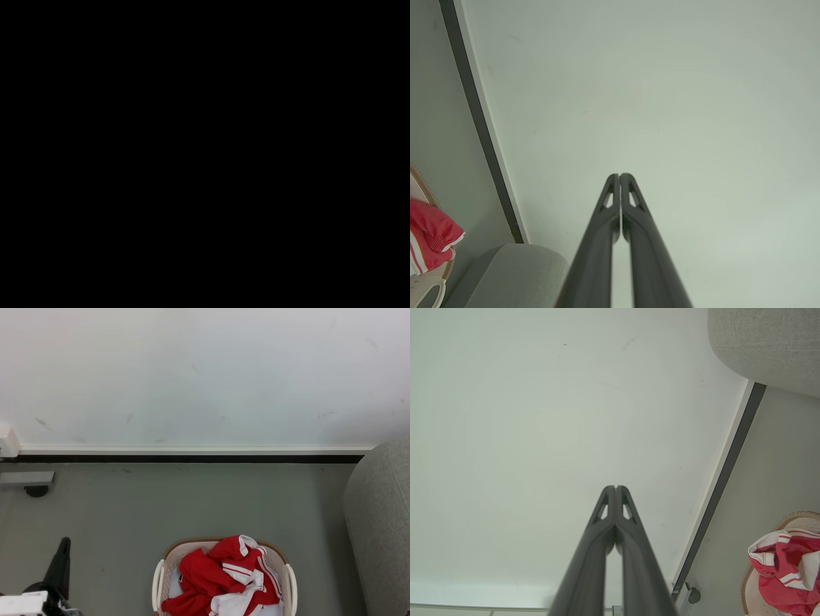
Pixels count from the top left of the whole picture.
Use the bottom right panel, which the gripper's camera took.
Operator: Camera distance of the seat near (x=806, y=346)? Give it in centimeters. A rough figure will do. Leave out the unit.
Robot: 18
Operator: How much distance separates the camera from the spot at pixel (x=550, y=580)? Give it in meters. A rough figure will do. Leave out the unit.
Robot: 0.98
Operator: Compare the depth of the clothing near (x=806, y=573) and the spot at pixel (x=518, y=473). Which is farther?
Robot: spot at pixel (x=518, y=473)
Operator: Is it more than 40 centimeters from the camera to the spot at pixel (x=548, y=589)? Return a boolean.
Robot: true
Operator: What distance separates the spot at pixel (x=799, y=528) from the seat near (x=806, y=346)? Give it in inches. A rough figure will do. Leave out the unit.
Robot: 13
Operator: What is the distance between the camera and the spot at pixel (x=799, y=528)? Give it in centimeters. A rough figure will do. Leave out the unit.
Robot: 35
